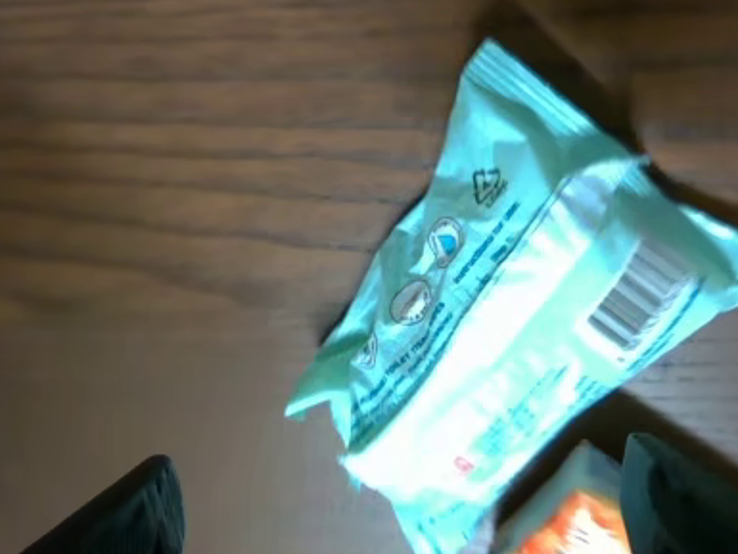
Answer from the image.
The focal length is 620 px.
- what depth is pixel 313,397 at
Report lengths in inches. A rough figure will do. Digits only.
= 7
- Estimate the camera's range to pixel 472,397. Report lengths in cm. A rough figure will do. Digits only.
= 15
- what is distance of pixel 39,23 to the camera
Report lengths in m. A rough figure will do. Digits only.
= 0.20
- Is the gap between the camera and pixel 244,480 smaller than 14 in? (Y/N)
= Y
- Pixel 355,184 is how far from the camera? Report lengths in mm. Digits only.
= 179
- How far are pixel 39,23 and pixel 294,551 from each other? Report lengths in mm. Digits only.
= 197
